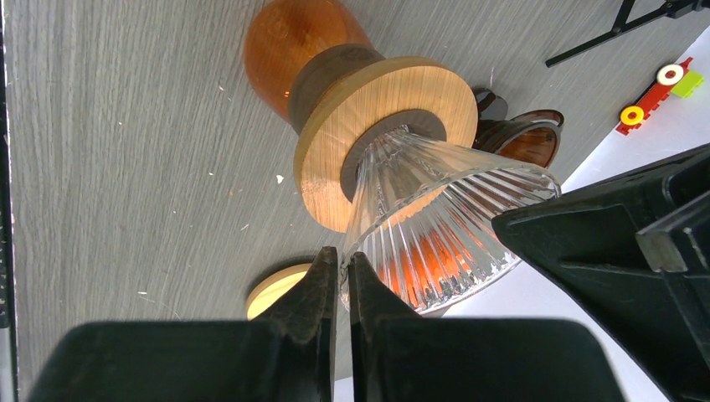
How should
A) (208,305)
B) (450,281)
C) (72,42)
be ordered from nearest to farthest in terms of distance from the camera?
(450,281) → (72,42) → (208,305)

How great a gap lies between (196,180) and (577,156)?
56.5 cm

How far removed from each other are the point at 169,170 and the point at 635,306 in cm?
30.0

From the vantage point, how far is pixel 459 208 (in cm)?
18.4

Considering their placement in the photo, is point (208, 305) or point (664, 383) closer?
point (664, 383)

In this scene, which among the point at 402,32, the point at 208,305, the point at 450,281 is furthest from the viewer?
the point at 208,305

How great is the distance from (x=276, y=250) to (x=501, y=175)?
0.302m

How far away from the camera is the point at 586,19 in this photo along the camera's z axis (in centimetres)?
37.8

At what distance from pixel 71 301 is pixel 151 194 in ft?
0.469

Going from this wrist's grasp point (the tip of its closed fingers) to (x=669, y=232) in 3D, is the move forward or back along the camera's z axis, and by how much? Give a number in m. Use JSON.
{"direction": "back", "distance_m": 0.076}

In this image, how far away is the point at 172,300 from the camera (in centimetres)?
39.5

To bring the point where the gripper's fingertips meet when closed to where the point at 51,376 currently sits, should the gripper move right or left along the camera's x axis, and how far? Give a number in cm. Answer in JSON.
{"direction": "left", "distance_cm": 2.3}

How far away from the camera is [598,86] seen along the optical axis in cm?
46.9

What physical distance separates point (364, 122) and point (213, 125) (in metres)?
0.169

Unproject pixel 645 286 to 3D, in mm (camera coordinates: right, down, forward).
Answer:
(87, 24, 106)

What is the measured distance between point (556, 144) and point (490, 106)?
0.075m

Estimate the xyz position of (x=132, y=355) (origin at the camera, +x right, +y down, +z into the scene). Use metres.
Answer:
(-0.019, 0.013, 0.032)

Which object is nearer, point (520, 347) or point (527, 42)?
point (520, 347)

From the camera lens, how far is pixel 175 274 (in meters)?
0.370

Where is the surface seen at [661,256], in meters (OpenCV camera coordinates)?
(0.067, 0.011, 0.078)

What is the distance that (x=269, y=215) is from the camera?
371 millimetres

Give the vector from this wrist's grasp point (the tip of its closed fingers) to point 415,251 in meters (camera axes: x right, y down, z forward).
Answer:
(0.036, 0.005, 0.037)

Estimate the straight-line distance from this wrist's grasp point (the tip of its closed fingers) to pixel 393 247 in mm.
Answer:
45

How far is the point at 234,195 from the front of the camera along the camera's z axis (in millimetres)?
335

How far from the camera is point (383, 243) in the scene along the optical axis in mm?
187

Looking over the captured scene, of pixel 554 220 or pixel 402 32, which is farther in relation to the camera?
pixel 402 32

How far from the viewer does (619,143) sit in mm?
579
